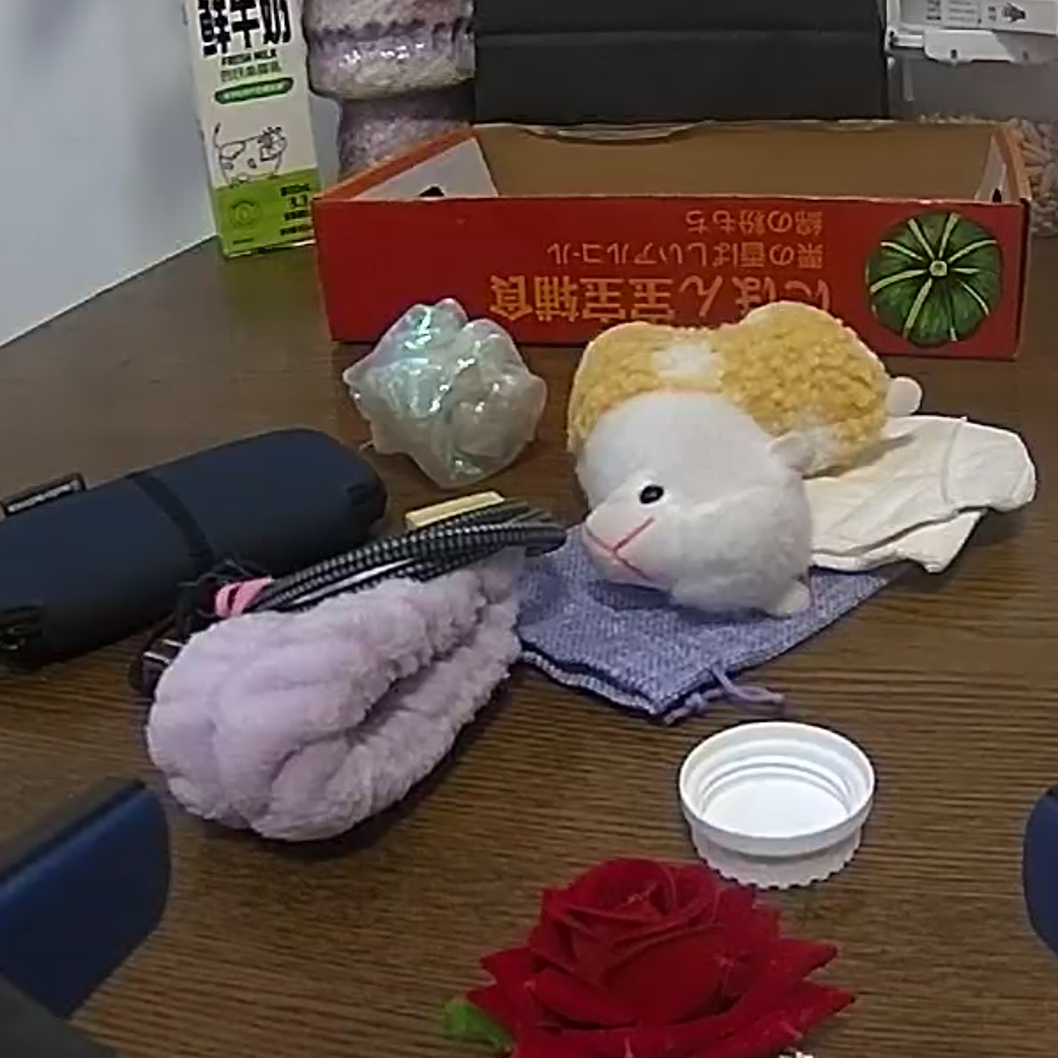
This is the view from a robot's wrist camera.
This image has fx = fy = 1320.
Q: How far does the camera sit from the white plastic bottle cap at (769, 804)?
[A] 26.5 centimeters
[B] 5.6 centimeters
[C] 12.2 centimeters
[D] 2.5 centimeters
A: A
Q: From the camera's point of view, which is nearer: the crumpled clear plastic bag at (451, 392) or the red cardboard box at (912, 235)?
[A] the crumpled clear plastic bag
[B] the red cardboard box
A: A
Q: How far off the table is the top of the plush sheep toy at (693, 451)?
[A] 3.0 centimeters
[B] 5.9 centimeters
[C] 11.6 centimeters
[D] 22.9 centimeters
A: B
